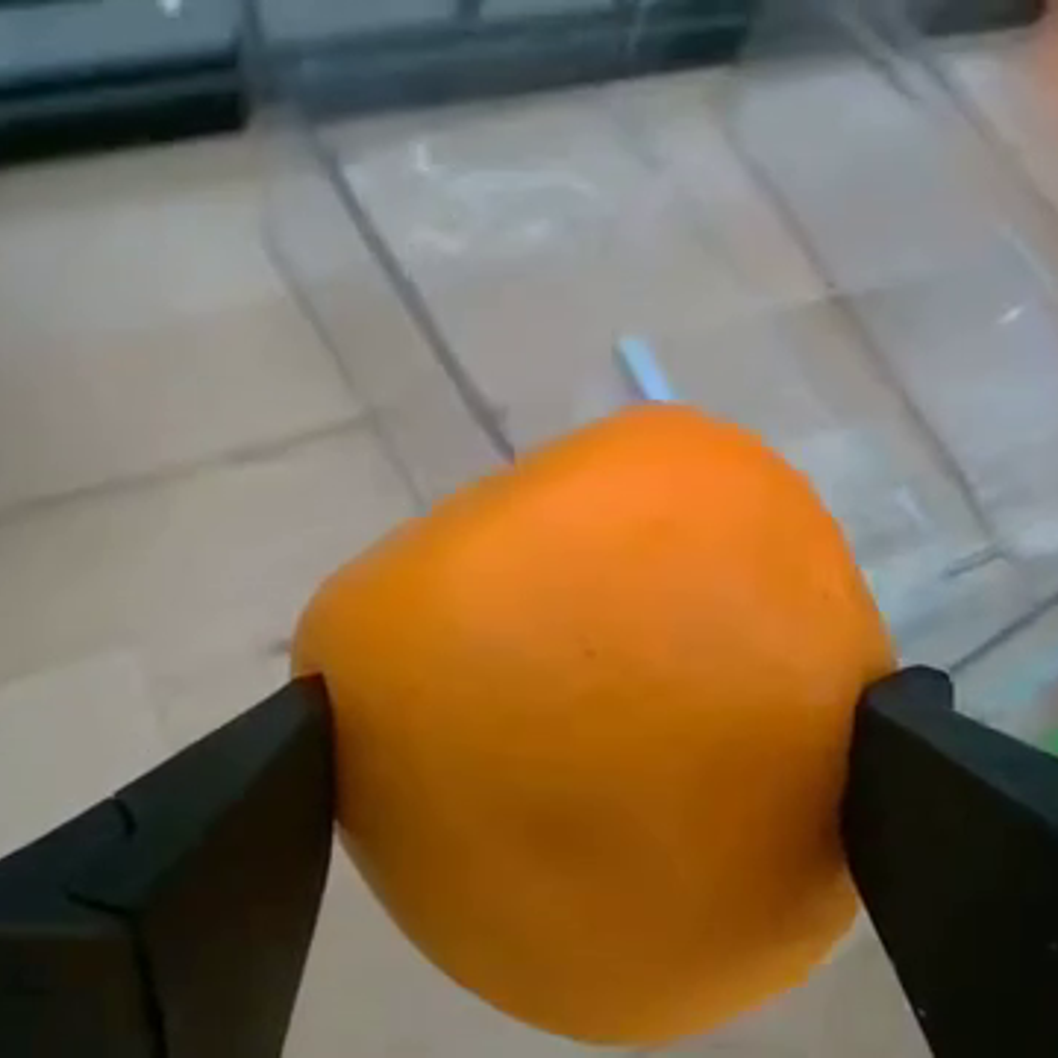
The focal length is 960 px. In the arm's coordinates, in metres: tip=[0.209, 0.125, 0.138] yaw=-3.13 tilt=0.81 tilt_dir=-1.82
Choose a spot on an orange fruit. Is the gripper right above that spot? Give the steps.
Orange fruit: at (586, 721)
Spot straight below the gripper: (574, 705)
Error right in the picture ≈ -0.006 m
Error up in the picture ≈ -0.007 m
Picture right, in the arm's axes = (cos(yaw), sin(yaw)) = (cos(-3.13), sin(-3.13)) = (-1.000, -0.012)
Picture up, in the arm's axes = (-sin(yaw), cos(yaw)) = (0.012, -1.000)
Move = error right × picture right + error up × picture up = -0.006 × (-1.000, -0.012) + (-0.007) × (0.012, -1.000) = (0.006, 0.007) m
New position = tip + move = (0.209, 0.125) + (0.006, 0.007) = (0.215, 0.132) m
Length of the move = √(0.006² + 0.007²) = 0.009 m
Lined up (within 0.02 m)? 0.009 < 0.02, so yes
